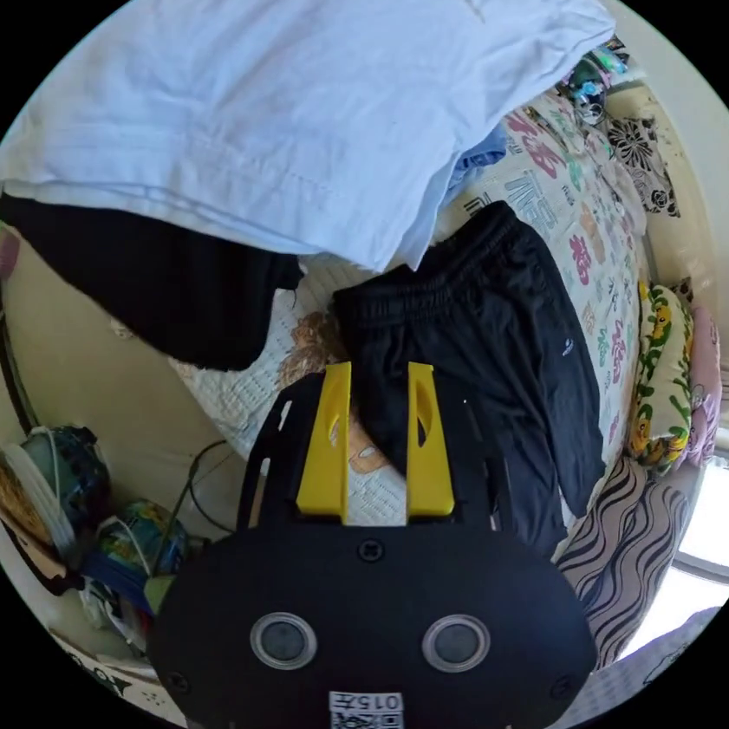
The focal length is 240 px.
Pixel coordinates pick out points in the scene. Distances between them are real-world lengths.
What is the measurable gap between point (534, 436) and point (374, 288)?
1.269ft

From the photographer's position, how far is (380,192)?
0.270ft

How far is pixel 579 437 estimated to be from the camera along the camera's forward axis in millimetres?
447

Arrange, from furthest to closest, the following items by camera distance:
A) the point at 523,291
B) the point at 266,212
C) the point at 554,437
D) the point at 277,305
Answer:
the point at 554,437
the point at 523,291
the point at 277,305
the point at 266,212

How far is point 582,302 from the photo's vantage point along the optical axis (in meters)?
0.434

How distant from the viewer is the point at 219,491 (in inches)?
29.01

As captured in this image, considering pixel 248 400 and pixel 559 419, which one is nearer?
pixel 248 400

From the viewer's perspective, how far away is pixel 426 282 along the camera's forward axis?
0.861 ft

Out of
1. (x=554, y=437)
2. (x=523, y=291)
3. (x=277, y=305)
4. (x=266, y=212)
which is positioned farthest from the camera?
(x=554, y=437)

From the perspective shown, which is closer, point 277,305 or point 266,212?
point 266,212

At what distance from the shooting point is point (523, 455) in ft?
1.220

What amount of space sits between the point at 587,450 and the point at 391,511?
24.57 inches

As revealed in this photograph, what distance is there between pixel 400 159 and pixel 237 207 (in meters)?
0.065

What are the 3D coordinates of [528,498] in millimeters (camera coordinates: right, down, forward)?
(342, 288, 397)

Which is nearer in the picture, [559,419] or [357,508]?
[357,508]

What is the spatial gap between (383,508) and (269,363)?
0.239 meters

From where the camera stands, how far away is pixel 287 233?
0.078m

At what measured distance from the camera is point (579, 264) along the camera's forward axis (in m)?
0.424

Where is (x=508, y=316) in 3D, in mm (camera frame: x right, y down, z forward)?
(207, -68, 310)

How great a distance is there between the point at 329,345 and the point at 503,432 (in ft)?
0.987

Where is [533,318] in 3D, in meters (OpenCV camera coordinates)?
(0.260, -0.070, 0.316)

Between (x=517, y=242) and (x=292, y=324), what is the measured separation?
323 millimetres

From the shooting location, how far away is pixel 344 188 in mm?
75
